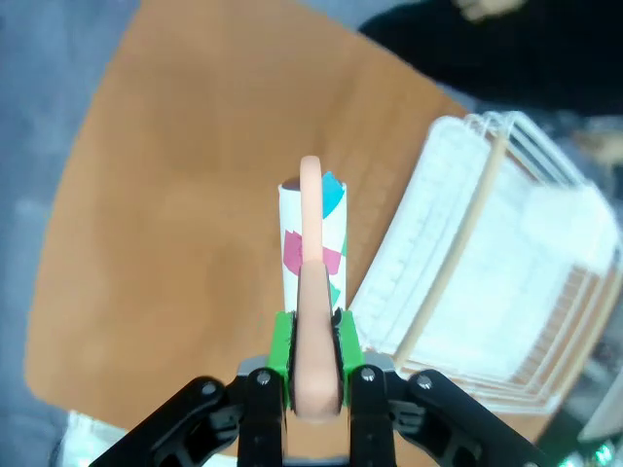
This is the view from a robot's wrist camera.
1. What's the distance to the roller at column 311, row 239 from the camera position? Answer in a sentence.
Seen from the camera, the roller at column 311, row 239 lies at a depth of 17.0 centimeters.
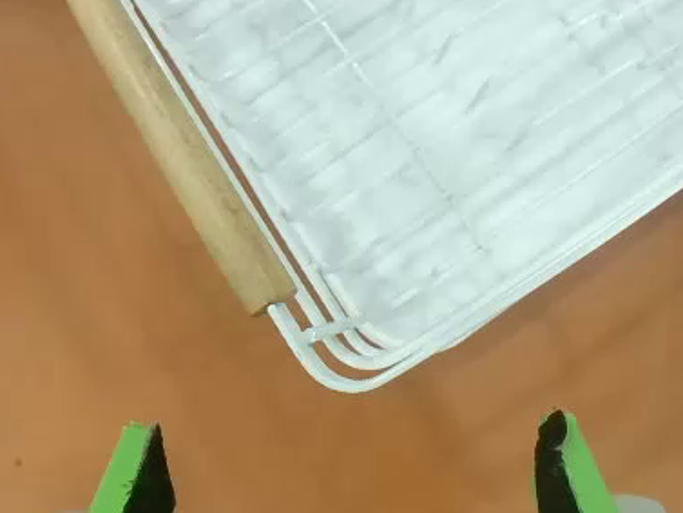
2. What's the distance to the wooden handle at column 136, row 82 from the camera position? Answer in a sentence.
Seen from the camera, the wooden handle at column 136, row 82 lies at a depth of 17.2 centimeters.
